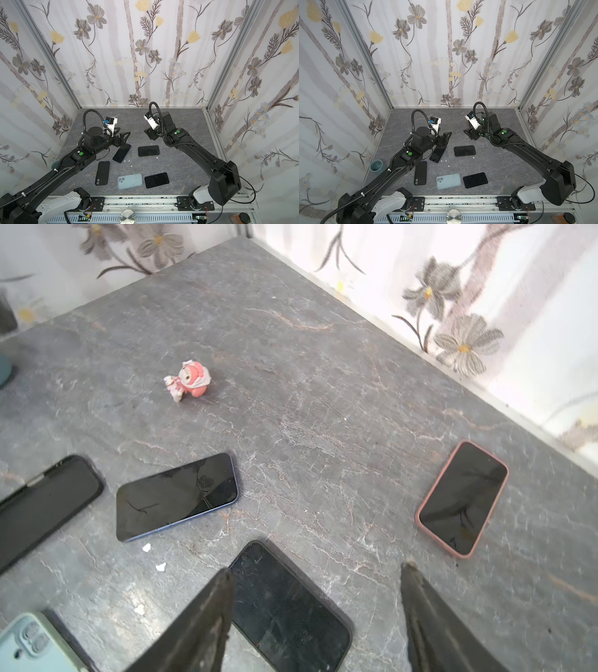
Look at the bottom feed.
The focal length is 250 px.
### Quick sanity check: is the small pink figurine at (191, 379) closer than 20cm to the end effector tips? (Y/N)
N

